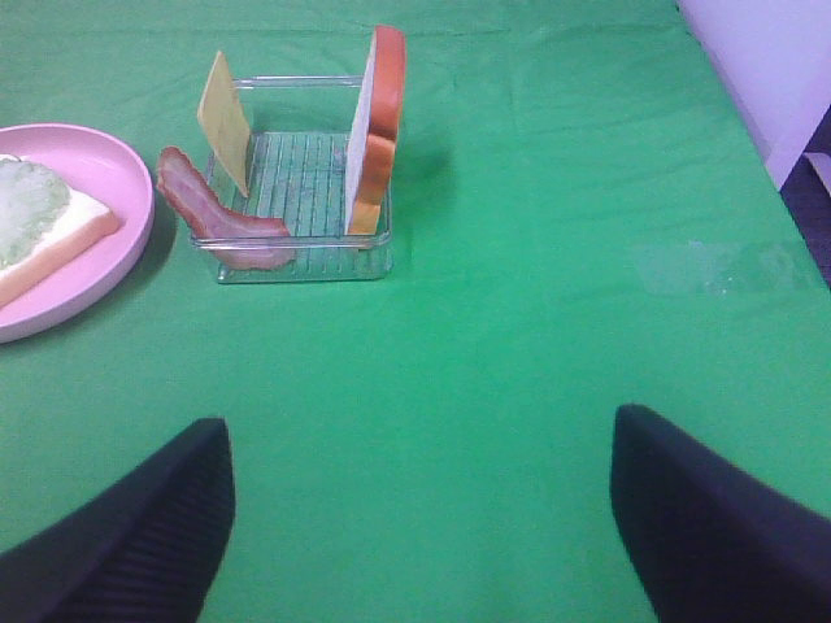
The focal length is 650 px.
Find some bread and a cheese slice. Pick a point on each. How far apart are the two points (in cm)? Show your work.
Bread: at (373, 136), depth: about 41.0 cm
Cheese slice: at (87, 219), depth: about 46.9 cm
Offset in the image plane: about 21.3 cm
Depth offset = 46.9 - 41.0 = 5.9 cm
Distance = sqrt(offset in the image plane^2 + depth offset^2) = sqrt(21.3^2 + 5.9^2) = 22.1 cm
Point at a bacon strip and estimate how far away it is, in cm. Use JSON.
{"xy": [183, 184], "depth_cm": 42.0}
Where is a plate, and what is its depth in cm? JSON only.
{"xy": [99, 165], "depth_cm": 52.1}
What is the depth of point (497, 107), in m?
0.601
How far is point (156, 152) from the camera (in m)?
0.551
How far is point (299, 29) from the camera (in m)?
0.680
